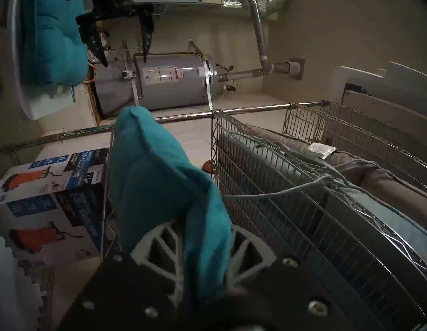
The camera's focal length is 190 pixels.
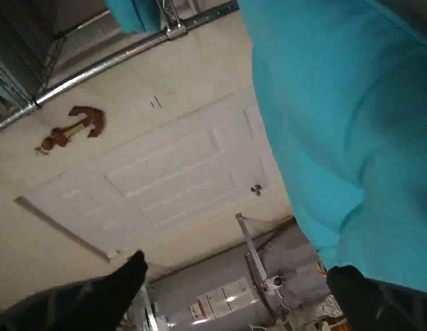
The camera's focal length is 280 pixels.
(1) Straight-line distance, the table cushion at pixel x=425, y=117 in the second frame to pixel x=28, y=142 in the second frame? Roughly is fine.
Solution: About 142 centimeters
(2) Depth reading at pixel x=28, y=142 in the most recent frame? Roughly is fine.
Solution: About 120 centimeters
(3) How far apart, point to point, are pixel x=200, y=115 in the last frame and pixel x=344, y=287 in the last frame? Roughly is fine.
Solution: About 131 centimeters
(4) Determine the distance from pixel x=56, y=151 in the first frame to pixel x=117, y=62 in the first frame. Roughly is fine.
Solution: About 112 centimeters
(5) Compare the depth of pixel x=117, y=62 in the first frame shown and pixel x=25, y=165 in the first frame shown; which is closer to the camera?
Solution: Pixel x=25, y=165 in the first frame shown
